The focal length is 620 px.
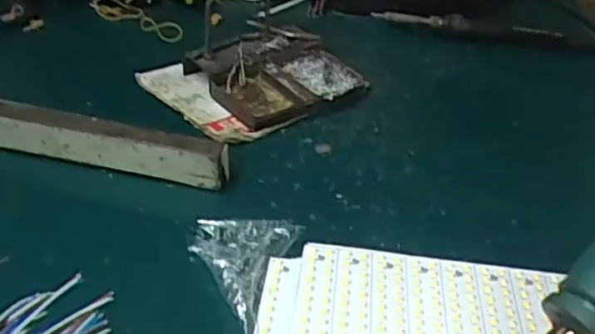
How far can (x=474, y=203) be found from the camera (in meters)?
0.407

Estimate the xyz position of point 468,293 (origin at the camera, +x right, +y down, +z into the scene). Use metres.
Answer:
(0.086, 0.064, 0.315)

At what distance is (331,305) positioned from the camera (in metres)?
0.304

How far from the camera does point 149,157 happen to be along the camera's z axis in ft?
1.288

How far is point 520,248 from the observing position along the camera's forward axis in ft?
1.229

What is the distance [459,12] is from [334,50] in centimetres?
14.5

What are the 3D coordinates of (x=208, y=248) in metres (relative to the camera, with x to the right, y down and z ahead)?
(-0.050, 0.046, 0.347)

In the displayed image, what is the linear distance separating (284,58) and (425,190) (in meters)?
0.176

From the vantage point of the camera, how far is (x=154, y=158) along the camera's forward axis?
391mm

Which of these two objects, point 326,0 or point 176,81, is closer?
point 176,81

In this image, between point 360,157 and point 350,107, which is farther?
point 350,107

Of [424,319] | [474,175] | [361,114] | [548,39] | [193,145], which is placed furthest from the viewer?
[548,39]

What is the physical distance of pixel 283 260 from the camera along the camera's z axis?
0.350 m

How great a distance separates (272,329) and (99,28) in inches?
14.06

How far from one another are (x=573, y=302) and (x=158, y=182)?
11.00 inches

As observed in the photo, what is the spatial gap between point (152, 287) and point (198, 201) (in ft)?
0.246

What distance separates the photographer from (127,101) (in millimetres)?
474

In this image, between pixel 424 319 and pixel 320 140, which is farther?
pixel 320 140

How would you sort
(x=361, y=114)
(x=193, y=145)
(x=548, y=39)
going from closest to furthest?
(x=193, y=145), (x=361, y=114), (x=548, y=39)

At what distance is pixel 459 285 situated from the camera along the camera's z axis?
1.047ft

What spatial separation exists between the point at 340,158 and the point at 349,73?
3.83 inches

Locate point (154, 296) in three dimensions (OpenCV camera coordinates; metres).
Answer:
(-0.076, 0.068, 0.328)

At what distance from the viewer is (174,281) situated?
339mm
